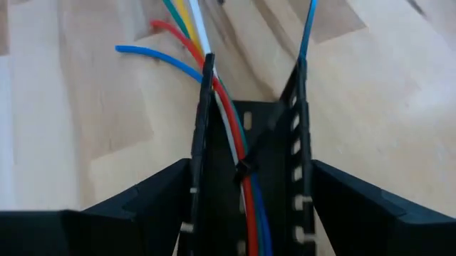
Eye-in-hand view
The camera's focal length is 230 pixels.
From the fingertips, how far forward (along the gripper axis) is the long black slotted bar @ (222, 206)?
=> Approximately 0.9 centimeters.
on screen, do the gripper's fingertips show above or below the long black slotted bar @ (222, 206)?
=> Above.
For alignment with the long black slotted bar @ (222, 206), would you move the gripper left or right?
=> Left.
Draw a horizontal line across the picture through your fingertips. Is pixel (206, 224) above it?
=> No.
